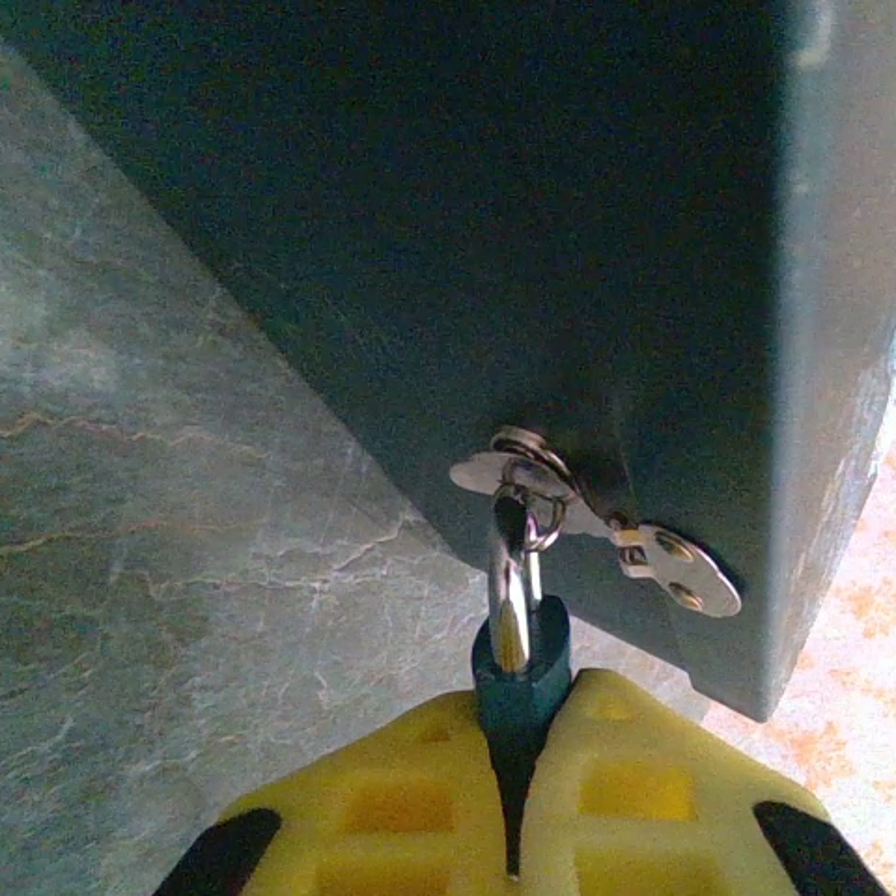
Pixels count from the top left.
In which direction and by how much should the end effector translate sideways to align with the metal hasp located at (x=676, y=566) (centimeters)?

1.9 cm right

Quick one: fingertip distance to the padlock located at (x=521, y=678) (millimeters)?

19 mm

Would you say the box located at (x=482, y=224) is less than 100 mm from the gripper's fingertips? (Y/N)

Y

